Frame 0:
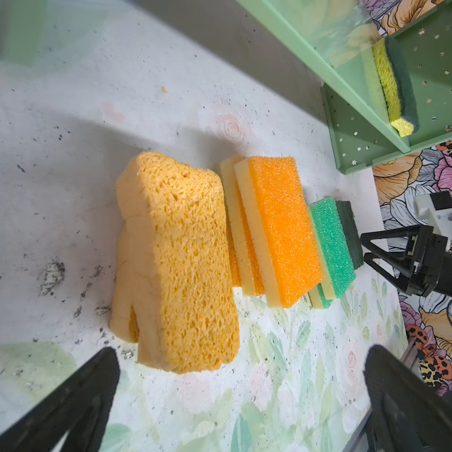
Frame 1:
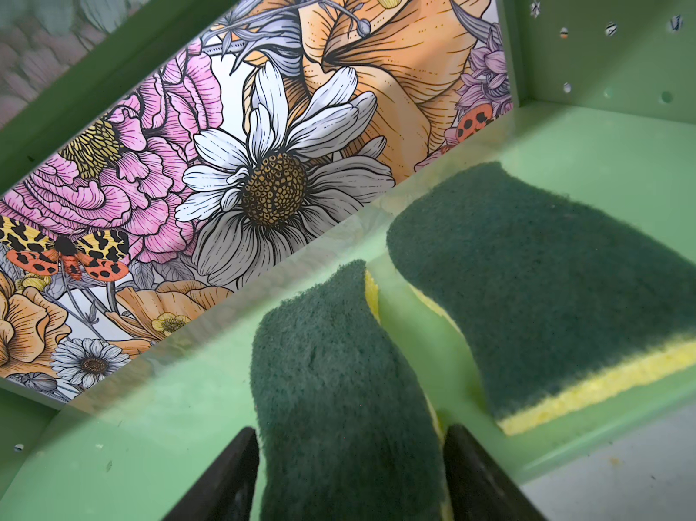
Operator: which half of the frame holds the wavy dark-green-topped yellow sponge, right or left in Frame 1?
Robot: Right.
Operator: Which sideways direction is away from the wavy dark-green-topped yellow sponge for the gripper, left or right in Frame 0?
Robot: Left.
